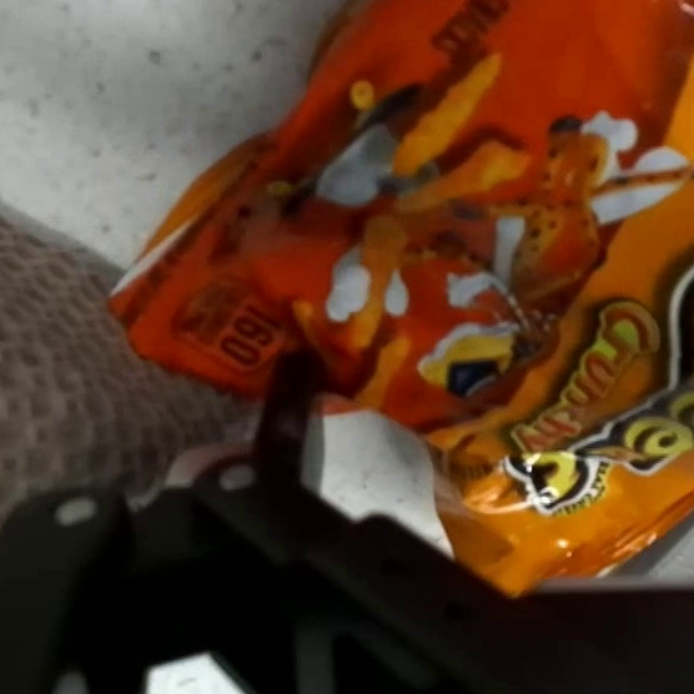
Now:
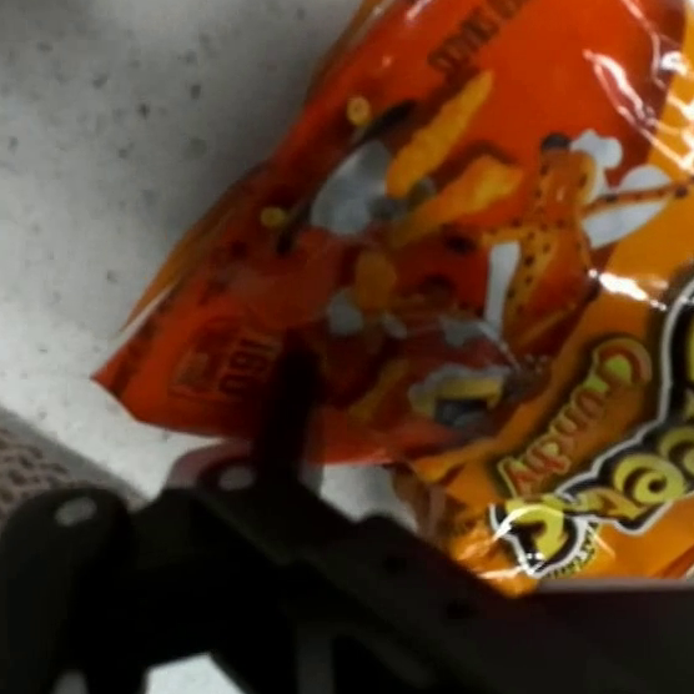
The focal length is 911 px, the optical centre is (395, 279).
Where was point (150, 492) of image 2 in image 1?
hidden
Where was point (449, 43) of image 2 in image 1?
moved
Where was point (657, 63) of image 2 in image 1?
moved
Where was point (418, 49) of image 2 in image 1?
moved
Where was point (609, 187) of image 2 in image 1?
moved
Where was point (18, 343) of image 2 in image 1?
[67, 149]
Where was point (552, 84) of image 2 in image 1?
moved
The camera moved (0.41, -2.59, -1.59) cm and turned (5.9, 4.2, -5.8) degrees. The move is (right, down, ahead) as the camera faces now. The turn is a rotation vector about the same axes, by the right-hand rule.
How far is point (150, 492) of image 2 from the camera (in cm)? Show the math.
In image 1: hidden, so can't triangulate
Depth ≈ 19.7 cm
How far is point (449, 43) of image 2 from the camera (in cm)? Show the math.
In image 1: it moved, so can't triangulate
Depth ≈ 12.8 cm
